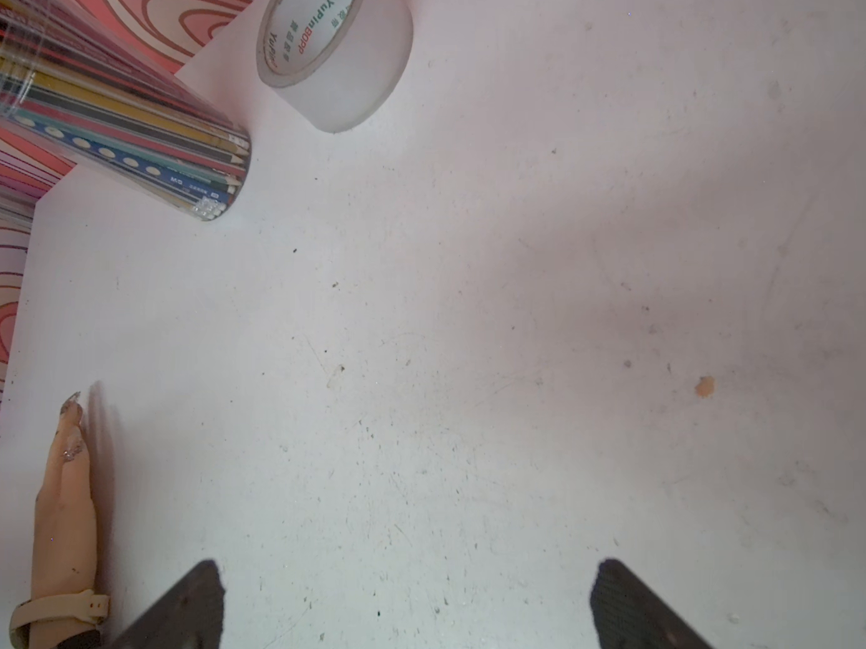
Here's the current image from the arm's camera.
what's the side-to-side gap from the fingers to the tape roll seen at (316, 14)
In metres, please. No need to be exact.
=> 0.07m to the left
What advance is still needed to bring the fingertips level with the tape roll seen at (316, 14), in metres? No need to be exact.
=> about 0.29m
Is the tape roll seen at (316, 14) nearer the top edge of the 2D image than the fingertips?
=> yes
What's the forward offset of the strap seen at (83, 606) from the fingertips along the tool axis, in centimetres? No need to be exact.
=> about 14cm
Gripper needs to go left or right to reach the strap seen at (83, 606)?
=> left
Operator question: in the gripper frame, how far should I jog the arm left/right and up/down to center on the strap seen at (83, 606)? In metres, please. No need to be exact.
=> 0.25m to the left, 0.22m down
